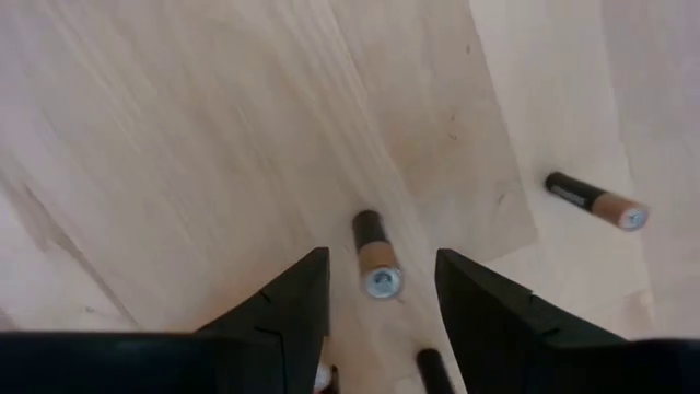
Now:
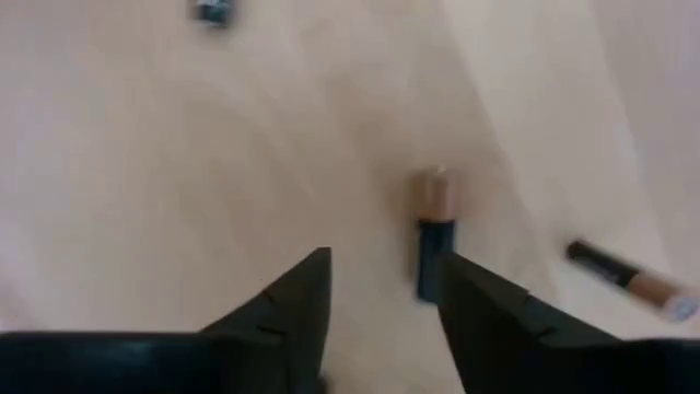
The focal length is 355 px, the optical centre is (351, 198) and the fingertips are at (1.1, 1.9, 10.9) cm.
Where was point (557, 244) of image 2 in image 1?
[536, 176]
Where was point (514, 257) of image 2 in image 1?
[496, 187]
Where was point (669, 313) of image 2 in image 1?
[624, 223]
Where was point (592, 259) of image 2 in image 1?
[564, 188]
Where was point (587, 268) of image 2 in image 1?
[560, 196]
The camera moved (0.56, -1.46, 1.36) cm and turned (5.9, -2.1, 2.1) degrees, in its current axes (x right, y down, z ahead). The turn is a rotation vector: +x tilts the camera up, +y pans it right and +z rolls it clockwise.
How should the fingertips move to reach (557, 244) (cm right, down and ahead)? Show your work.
Same point in image 1: (536, 176)
Lens distortion: small
With the camera's turn undone = (536, 176) rotated by (-5.9, 2.1, -2.1) degrees = (552, 205)
Shift in y = 205 - 244 = -39 px
Pixels from centre = 205 - 198 = 7 px
Depth = (focal length * move down - pixels from centre * move ahead) / shift = (355 * (-1.46) - 7 * 1.36) / (-39) = (-518.3 - 9.52) / (-39) = -527.82 / (-39) = 13.5 cm
Right of the camera = (x - centre x) * depth / focal length = (557 - 351) * 13.5 / 355 = 7.8 cm
Down from the camera = (y - centre y) * depth / focal length = (244 - 198) * 13.5 / 355 = 1.7 cm
Offset = (right, down, depth) - fingertips = (7.8, 1.7, 13.5) - (1.1, 1.9, 10.9) = (6.7, -0.2, 2.6) cm
Between the fingers? no
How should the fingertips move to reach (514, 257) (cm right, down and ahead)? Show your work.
Same point in image 1: (496, 187)
Lens distortion: small
With the camera's turn undone = (496, 187) rotated by (-5.9, 2.1, -2.1) degrees = (512, 218)
Shift in y = 218 - 257 = -39 px
Pixels from centre = 218 - 198 = 20 px
Depth = (focal length * move down - pixels from centre * move ahead) / shift = (355 * (-1.46) - 20 * 1.36) / (-39) = (-518.3 - 27.2) / (-39) = -545.5 / (-39) = 14.0 cm
Right of the camera = (x - centre x) * depth / focal length = (514 - 351) * 14.0 / 355 = 6.4 cm
Down from the camera = (y - centre y) * depth / focal length = (257 - 198) * 14.0 / 355 = 2.3 cm
Offset = (right, down, depth) - fingertips = (6.4, 2.3, 14.0) - (1.1, 1.9, 10.9) = (5.3, 0.4, 3.1) cm
Between the fingers? no
